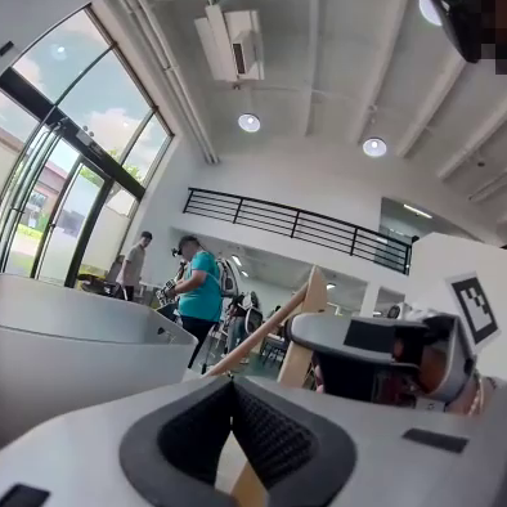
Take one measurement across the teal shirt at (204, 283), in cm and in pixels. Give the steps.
True size ≈ 60.7 cm
Opposite edges: (198, 317), (210, 254)
Apparent size = √((210 - 198)² + (317 - 254)²) = 64 px
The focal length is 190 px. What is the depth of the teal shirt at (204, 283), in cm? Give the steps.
Depth = focal length × true size / apparent size = 190 × 60.7 / 64 = 180.2 cm
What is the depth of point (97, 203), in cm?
309.9
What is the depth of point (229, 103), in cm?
419.8
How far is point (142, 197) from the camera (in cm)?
410.1
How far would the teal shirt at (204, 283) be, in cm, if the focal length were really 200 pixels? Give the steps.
Depth = focal length × true size / apparent size = 200 × 60.7 / 64 = 189.7 cm
